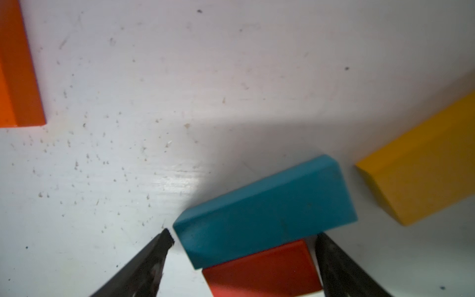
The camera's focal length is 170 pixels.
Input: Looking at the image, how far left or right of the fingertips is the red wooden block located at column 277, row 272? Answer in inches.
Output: Looks like 0.8 inches to the right.
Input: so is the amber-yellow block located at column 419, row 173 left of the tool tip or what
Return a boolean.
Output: false
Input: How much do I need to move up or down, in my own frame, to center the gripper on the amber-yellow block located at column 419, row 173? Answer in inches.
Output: Target offset 1.9 inches up.
